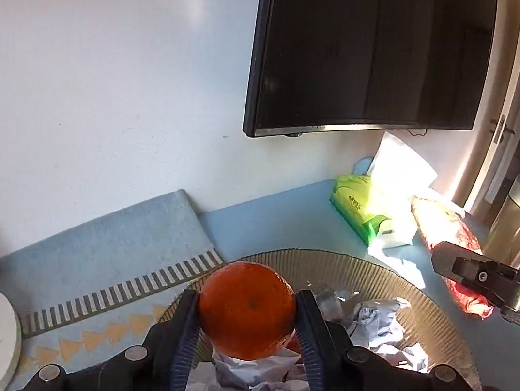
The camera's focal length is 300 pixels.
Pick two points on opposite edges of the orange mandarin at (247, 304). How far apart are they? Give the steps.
Actual span ≈ 3.9 cm
Endpoints: (247, 261), (247, 361)
Apparent span = 361 - 261 = 100 px
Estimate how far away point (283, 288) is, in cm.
11.0
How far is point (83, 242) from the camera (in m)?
0.32
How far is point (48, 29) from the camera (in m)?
0.19
